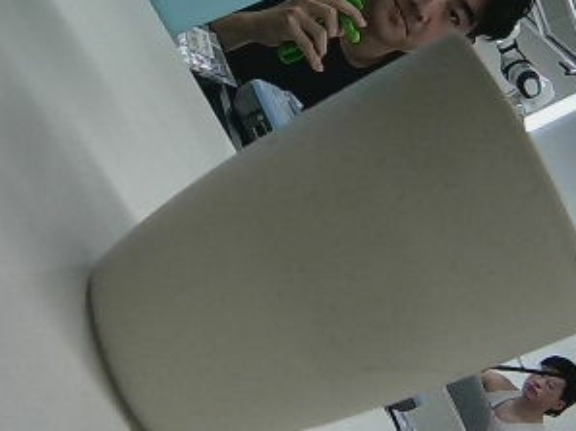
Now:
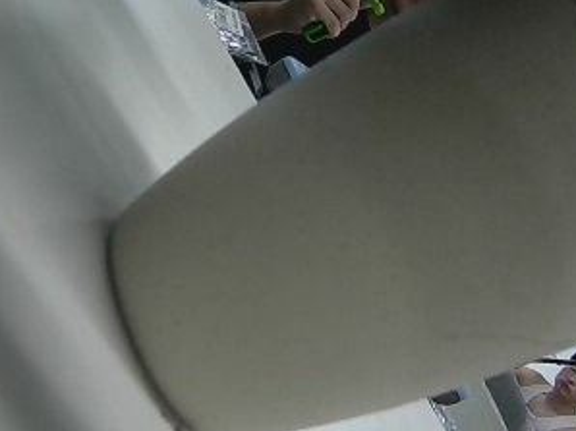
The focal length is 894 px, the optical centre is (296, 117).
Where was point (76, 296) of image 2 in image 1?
[61, 334]
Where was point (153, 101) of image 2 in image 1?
[126, 146]
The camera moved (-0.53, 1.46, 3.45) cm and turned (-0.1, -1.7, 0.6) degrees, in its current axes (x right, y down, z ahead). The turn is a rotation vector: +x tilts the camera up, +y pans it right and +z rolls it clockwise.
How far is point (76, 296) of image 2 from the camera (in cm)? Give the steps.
Match in image 1: (61, 334)
Lens distortion: small
Corrected for the turn = (61, 334) rotated by (0.1, 1.7, -0.6) degrees = (91, 333)
Disparity in y = 333 - 296 = 37 px
Pixels from centre = 333 - 117 = 216 px
Depth = (focal length * move down - pixels from centre * move ahead) / disparity = (894 * 1.46 - 216 * 3.45) / 37 = (1305.24 - 745.2) / 37 = 560.04 / 37 = 15.1 cm
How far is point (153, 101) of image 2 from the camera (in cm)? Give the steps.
Match in image 1: (126, 146)
Lens distortion: small
Corrected for the turn = (126, 146) rotated by (0.1, 1.7, -0.6) degrees = (154, 146)
Disparity in y = 146 - 101 = 45 px
Pixels from centre = 146 - 117 = 29 px
Depth = (focal length * move down - pixels from centre * move ahead) / disparity = (894 * 1.46 - 29 * 3.45) / 45 = (1305.24 - 100.05) / 45 = 1205.19 / 45 = 26.8 cm
